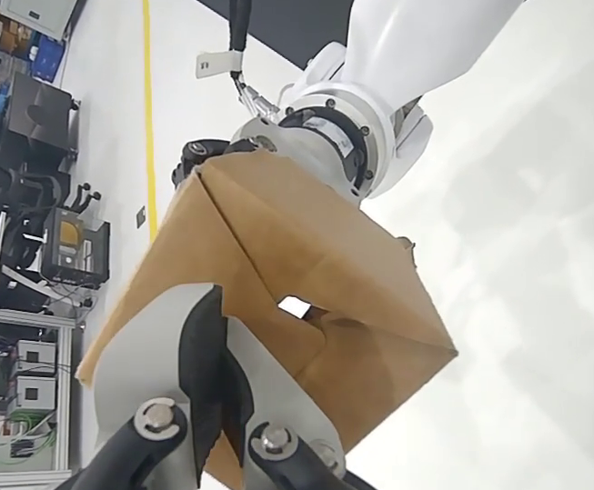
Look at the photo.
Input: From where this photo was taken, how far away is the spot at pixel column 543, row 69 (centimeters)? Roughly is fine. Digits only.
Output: 51
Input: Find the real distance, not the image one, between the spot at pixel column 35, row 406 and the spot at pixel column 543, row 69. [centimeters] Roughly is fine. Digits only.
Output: 313
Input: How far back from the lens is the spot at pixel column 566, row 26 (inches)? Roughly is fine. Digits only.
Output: 20
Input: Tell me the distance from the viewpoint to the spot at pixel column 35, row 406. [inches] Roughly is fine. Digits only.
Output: 101
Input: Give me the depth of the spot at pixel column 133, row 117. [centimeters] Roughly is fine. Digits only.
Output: 323
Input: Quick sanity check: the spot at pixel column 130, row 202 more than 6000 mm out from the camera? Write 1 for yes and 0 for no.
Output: 0
